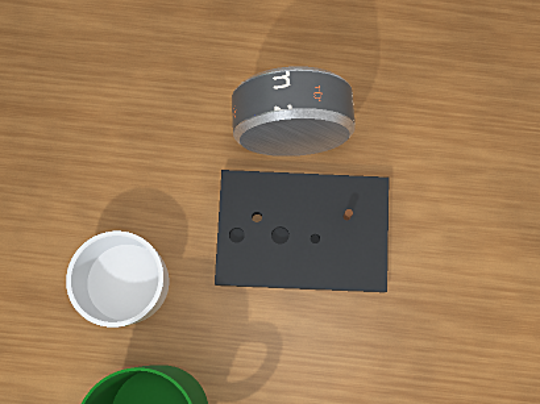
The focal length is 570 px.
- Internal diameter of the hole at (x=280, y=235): 0.013 meters
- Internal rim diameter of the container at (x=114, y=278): 0.060 meters
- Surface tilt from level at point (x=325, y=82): 30 degrees
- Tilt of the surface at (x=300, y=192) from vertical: 90 degrees
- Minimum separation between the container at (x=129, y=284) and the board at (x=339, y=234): 0.033 meters
